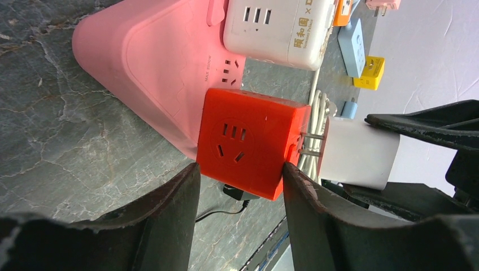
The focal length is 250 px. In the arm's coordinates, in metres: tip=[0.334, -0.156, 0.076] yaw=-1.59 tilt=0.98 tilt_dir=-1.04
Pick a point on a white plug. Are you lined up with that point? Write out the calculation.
White plug: pixel (277, 30)
Spot straight below the gripper: (240, 166)
Gap right in the picture ≈ 0.025 m
Gap up in the picture ≈ 0.076 m
Picture right, in the arm's axes = (cos(yaw), sin(yaw)) = (cos(-1.59), sin(-1.59)) = (-0.019, -1.000)
Picture up, in the arm's axes = (-sin(yaw), cos(yaw)) = (1.000, -0.019)
Move = gap right * picture right + gap up * picture up = 0.025 * (-0.019, -1.000) + 0.076 * (1.000, -0.019) = (0.076, -0.026) m
New position = tip + move = (0.334, -0.156) + (0.076, -0.026) = (0.410, -0.182) m
Distance to move = sqrt(0.076^2 + (-0.026)^2) = 0.080 m
Lined up (within 0.02 m)? 0.080 >= 0.02, so no
